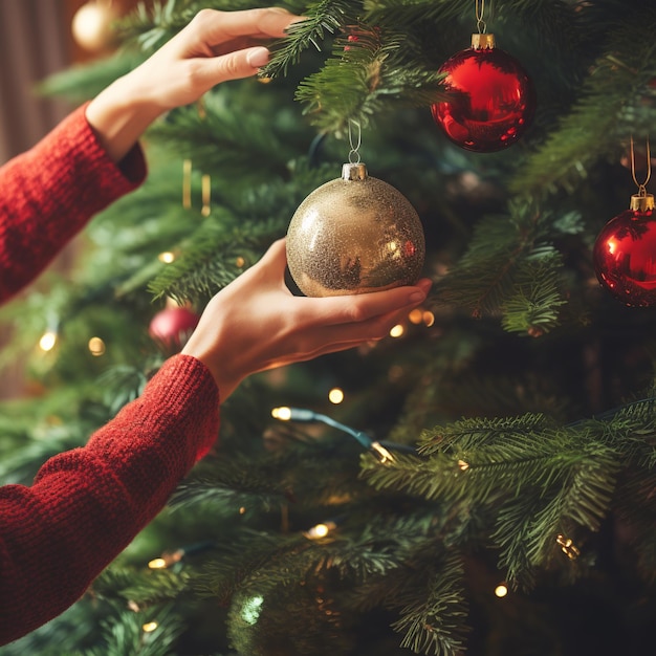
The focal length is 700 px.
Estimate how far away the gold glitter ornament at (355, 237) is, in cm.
49.2
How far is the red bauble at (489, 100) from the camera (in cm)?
50.9
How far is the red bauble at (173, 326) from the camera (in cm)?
82.0
